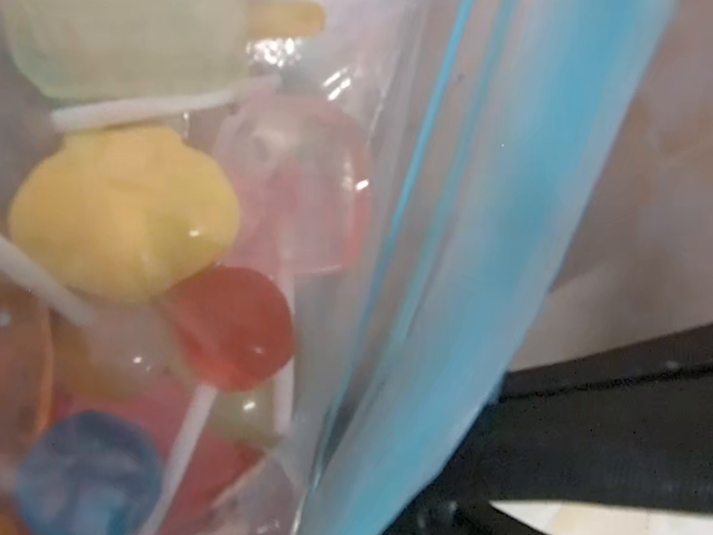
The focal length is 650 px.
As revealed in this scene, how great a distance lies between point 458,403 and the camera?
3.79 inches

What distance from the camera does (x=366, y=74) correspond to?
9.2 cm

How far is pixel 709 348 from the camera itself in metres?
0.097

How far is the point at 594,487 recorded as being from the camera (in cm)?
8.8

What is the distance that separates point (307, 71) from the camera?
86mm

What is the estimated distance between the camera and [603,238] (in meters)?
0.122

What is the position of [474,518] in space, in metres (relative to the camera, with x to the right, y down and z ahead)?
(0.017, 0.035, 0.101)

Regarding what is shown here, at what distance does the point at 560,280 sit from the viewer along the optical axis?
119mm

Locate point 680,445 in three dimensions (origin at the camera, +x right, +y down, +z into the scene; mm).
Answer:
(38, 20, 84)

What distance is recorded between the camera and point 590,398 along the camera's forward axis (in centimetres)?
9.5

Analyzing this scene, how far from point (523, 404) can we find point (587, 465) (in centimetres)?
1.2
